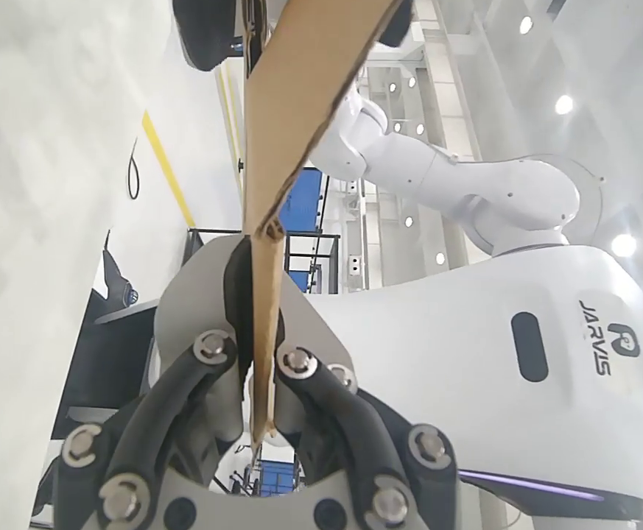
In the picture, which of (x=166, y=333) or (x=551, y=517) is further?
(x=551, y=517)

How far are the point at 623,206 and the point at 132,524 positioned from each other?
17.062 feet

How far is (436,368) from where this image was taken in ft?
1.315

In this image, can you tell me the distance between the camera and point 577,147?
176.12 inches

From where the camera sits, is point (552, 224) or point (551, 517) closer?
point (551, 517)

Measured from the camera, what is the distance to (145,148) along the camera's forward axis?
1717 mm

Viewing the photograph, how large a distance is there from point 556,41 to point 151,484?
6022 mm

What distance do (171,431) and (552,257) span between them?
47.0 cm

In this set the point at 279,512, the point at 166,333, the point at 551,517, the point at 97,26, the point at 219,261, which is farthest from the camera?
the point at 551,517

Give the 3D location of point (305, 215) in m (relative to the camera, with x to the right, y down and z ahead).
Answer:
(-0.198, -0.594, 4.271)

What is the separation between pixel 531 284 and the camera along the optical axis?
1.332ft

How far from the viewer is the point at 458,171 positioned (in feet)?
1.798

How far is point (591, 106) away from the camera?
429.6 centimetres

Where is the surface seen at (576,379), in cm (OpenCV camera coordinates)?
(23.0, 10.4, 34.8)

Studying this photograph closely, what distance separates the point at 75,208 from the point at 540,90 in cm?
589.1

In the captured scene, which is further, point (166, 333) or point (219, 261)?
point (219, 261)

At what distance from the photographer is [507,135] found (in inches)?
199.16

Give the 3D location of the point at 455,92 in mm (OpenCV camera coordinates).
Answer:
(2027, -2628, 5694)

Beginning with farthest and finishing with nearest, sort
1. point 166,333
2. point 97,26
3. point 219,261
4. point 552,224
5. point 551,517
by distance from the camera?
point 552,224
point 551,517
point 97,26
point 219,261
point 166,333

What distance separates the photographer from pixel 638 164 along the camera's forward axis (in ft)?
12.903

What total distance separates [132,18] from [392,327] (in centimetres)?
48.4

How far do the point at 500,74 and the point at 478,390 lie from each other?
5.978m

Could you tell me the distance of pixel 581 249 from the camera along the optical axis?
449 millimetres
